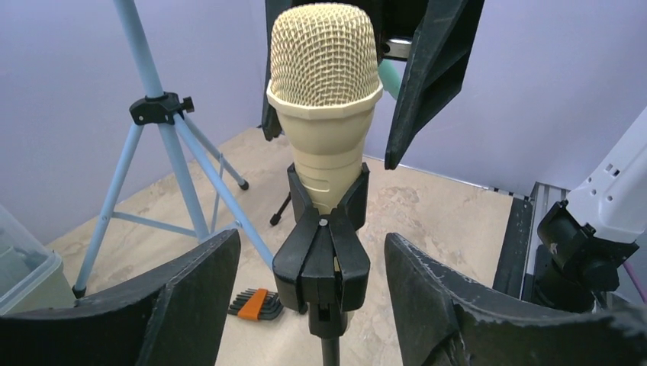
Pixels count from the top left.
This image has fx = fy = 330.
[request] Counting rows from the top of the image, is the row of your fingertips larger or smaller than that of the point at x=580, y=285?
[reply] smaller
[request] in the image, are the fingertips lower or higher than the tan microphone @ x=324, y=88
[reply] lower
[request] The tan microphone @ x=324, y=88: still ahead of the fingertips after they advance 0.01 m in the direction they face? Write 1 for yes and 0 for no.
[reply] 1
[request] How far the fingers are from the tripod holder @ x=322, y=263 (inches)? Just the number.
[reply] 0.6
